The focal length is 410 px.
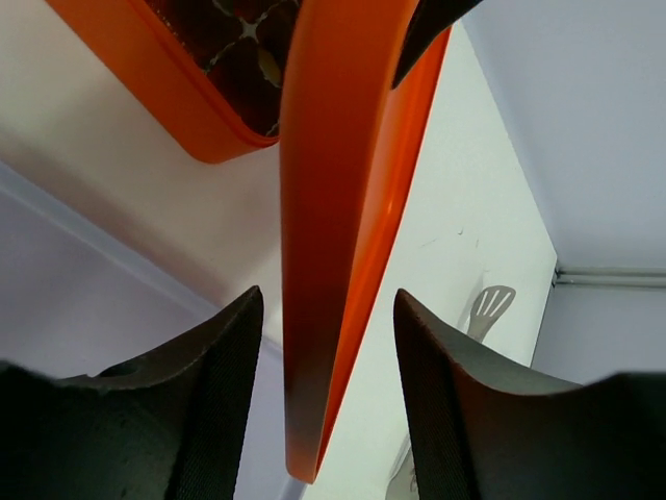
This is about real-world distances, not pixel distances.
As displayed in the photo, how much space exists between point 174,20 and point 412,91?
13.9cm

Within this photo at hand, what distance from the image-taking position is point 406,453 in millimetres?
386

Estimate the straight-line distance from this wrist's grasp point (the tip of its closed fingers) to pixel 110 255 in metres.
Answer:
0.125

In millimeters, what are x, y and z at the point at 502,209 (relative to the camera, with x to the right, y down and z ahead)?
(230, -54, 558)

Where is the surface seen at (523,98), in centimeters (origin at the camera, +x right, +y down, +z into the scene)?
(25.9, -20.6, 55.2)

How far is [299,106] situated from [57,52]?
0.624 feet

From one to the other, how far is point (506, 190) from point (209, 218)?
0.456 m

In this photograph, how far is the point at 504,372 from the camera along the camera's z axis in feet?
0.265

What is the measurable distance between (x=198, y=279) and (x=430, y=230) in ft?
0.847

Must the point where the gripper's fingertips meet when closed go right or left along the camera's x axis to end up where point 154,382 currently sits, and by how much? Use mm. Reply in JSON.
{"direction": "left", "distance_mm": 29}

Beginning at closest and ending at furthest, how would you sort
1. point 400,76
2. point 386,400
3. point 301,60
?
point 301,60 → point 400,76 → point 386,400

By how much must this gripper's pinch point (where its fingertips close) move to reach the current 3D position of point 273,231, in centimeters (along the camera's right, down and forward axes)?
(-3.9, -3.0, 13.0)

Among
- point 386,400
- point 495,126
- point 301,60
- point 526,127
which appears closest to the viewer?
point 301,60

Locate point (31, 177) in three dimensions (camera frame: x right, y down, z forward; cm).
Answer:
(-13.8, -3.3, 18.3)

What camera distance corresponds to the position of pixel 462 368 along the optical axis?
8.3cm

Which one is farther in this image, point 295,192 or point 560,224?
point 560,224

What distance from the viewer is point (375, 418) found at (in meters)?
0.353

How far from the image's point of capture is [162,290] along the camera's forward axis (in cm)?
22.3

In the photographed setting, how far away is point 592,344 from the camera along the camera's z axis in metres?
0.689

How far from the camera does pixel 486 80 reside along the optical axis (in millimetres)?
532

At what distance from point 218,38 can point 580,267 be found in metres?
0.771

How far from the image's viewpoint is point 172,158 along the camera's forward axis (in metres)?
0.230

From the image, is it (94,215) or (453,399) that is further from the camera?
(94,215)

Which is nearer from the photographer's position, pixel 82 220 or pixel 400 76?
pixel 400 76

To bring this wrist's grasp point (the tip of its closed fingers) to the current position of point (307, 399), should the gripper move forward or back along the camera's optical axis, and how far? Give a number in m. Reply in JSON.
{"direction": "back", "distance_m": 0.031}

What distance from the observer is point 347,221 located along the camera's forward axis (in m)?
0.078
